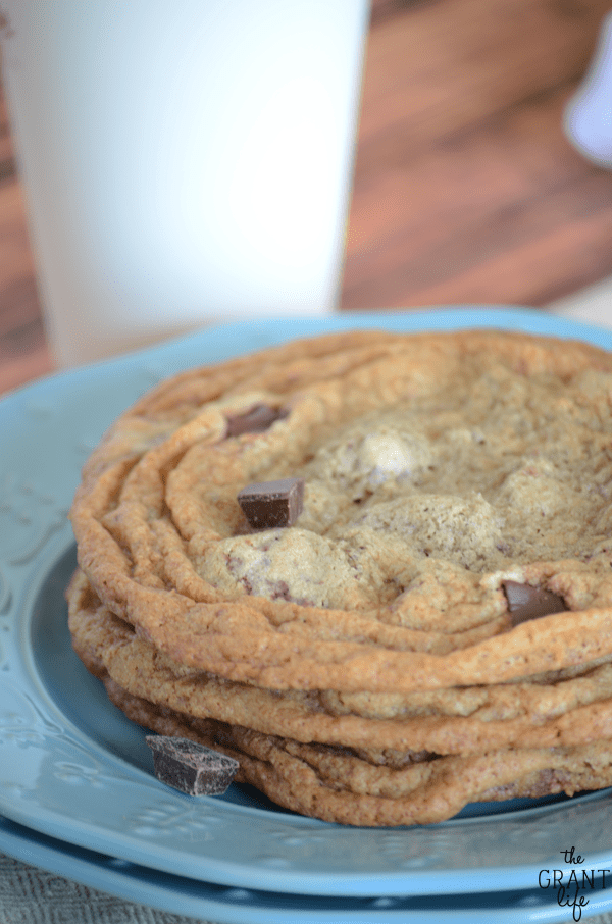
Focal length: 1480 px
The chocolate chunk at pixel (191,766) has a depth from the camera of 22 cm.
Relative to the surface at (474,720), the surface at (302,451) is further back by 5 cm.
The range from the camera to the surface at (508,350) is 28 cm.
